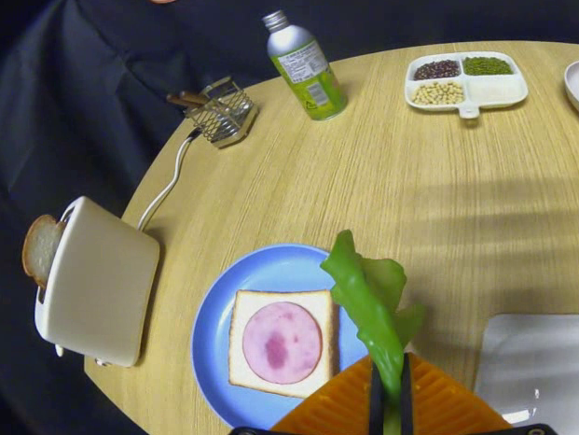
Q1. Work out whether the spot at pixel (386, 57) or the spot at pixel (536, 92) is the more distant one.
A1. the spot at pixel (386, 57)

Q2. What's the distance from my viewpoint to the spot at pixel (299, 203) (m)? Round it.
A2. 0.36 m

Q3. Give the depth of the spot at pixel (466, 408) relative to the camera. I need it in m. Round it.
A3. 0.07 m

Q4. What's the depth to the spot at pixel (428, 146) (m)? Round it.
A4. 0.31 m

Q5. Camera-to-spot at pixel (365, 205) range (m)? Round it.
A5. 0.31 m

